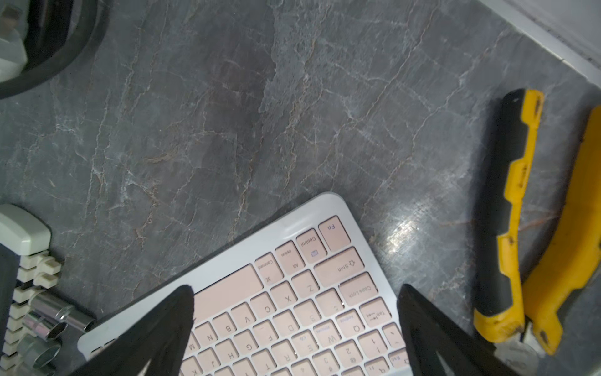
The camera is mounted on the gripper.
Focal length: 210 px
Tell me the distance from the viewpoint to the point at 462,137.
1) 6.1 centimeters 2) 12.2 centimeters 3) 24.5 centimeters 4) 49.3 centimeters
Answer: 2) 12.2 centimeters
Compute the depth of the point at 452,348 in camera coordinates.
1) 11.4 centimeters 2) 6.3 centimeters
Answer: 2) 6.3 centimeters
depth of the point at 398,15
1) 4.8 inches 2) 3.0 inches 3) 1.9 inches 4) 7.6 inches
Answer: 1) 4.8 inches
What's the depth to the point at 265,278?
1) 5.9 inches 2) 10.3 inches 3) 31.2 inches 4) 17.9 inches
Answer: 1) 5.9 inches
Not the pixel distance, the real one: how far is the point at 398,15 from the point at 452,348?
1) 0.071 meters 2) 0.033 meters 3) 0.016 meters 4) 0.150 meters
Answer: 4) 0.150 meters
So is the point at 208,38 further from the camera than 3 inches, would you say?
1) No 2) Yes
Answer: 2) Yes
